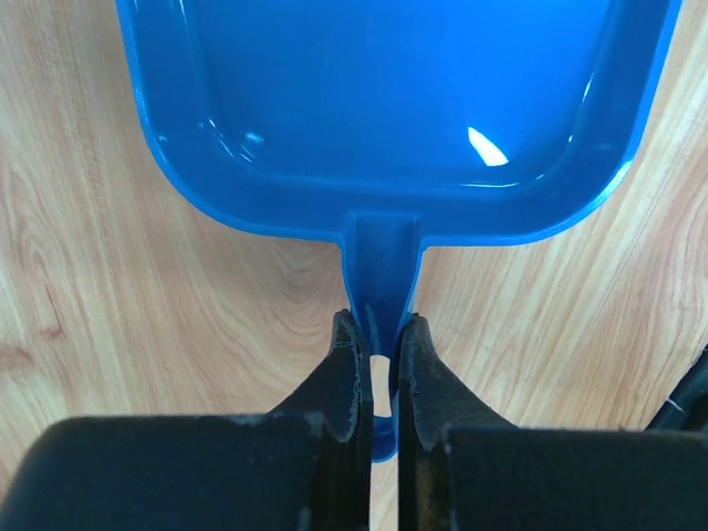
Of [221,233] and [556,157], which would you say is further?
[221,233]

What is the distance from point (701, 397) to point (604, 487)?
0.731ft

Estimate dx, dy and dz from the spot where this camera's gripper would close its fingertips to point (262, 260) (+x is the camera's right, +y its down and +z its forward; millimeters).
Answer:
(-42, -21, 19)

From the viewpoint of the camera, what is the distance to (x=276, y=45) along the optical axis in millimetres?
127

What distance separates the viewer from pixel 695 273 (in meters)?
0.164

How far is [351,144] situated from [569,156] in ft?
0.206

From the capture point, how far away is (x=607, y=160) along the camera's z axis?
0.386 feet

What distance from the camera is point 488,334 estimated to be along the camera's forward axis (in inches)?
7.23

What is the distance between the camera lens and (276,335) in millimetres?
187

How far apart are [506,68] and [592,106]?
26 millimetres

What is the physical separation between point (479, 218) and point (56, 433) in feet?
0.366

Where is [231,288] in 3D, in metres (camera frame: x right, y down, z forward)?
(-0.043, 0.008, 0.175)

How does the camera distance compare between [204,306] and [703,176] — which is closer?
[703,176]

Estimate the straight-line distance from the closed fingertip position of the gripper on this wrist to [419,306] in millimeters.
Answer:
32

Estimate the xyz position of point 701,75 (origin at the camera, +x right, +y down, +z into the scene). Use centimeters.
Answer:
(9.8, -5.4, 12.7)

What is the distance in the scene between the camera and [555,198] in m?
0.128

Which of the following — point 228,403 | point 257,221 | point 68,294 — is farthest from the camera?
point 228,403

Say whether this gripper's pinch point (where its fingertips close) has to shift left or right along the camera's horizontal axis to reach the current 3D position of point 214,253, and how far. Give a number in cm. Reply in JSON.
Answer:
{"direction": "left", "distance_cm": 5.8}

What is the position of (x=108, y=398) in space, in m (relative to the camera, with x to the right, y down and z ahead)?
(-0.104, 0.057, 0.210)

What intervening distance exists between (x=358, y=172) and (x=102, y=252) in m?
0.093

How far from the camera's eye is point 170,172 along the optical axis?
0.119 m

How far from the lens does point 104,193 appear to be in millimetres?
155

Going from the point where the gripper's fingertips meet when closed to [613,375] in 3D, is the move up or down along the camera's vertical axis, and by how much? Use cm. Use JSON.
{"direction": "down", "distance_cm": 2.8}

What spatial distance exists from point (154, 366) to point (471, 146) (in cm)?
15.0

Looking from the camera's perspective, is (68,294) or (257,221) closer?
(257,221)

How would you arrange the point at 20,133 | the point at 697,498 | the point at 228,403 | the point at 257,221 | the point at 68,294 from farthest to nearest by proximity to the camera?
the point at 228,403 > the point at 68,294 > the point at 20,133 > the point at 257,221 > the point at 697,498

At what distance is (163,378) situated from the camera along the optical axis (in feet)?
0.664
